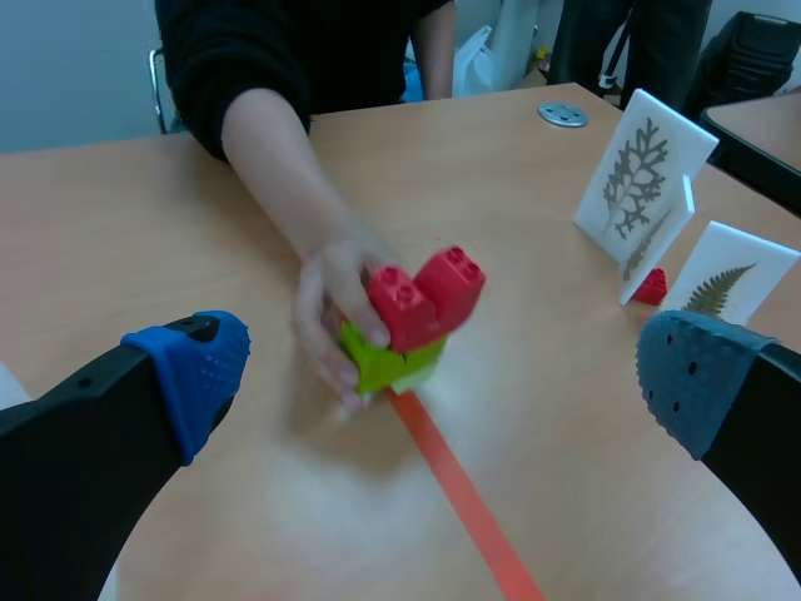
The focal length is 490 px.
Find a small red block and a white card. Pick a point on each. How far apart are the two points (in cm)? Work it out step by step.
Small red block: at (652, 291), depth ~ 45.4 cm
White card: at (732, 269), depth ~ 39.5 cm
Difference across the image ~ 3.9 cm
Depth difference = 45.4 - 39.5 = 5.9 cm
Distance = sqrt(difference across the image**2 + depth difference**2) = sqrt(3.9**2 + 5.9**2) = 7.1 cm
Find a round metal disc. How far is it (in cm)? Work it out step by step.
Location: (566, 115)
Edge pixels: (538, 109), (587, 119)
Span in pixels = sqrt((587 - 538)**2 + (119 - 109)**2) = 50 px
True span ~ 7.2 cm
Distance = focal length * true span / span in pixels = 490 * 7.2 / 50 = 70.6 cm
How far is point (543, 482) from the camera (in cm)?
32.7
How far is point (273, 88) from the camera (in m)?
0.46
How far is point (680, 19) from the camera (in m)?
1.29
